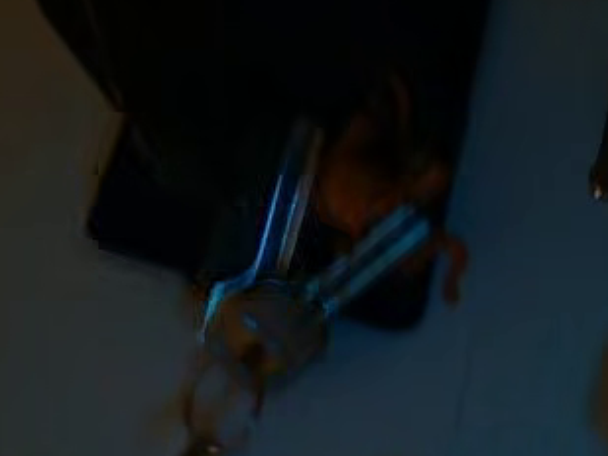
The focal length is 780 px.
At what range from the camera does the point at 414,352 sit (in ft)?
0.495

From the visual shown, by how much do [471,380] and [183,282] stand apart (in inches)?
2.35

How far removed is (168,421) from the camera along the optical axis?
150 millimetres

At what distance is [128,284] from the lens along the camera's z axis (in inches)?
6.15

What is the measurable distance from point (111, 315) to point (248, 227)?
35 mm

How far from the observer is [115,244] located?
15.6 centimetres

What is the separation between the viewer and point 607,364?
147 millimetres

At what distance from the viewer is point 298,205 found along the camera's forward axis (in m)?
0.145

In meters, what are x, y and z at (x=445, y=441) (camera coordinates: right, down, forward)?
(0.027, 0.041, 0.146)

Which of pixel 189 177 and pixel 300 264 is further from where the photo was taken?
pixel 300 264

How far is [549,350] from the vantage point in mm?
149

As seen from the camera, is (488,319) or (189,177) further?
(488,319)

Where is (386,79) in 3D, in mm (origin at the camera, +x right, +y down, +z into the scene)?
(17, -29, 158)

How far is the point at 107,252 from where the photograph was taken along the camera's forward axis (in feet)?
0.518

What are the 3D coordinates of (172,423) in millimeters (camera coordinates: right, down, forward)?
(-25, 38, 150)

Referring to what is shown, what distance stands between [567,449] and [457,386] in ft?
0.079

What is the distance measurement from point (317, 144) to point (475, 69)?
1.60 inches

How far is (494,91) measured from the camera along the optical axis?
0.164 metres

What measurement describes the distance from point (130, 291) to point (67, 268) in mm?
14
